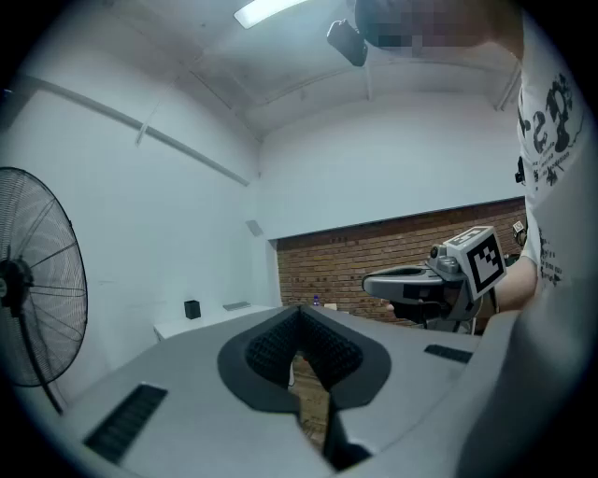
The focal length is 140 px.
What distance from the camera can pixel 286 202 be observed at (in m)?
1.760

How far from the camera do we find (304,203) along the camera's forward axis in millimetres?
1666

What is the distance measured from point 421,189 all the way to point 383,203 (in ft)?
1.482

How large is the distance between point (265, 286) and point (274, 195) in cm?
117.9

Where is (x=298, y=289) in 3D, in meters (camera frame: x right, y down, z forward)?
(-0.020, 0.642, 1.683)

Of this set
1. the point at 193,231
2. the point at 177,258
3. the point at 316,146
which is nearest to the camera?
the point at 177,258

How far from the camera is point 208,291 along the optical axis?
1.085 meters

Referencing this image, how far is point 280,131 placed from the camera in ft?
6.535

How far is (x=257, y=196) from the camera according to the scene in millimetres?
1898

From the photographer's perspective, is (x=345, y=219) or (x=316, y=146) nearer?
(x=345, y=219)

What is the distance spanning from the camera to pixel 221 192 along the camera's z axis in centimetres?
139.2

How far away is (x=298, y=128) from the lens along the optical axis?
1848 mm

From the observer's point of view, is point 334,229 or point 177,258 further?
point 334,229

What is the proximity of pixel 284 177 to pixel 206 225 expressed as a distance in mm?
1172

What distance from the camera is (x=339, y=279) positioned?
1520 millimetres

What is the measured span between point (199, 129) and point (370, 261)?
7.615ft

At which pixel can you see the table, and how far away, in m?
(210, 317), 0.991 m

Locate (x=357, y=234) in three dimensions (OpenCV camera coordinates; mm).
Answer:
(639, -38, 1509)
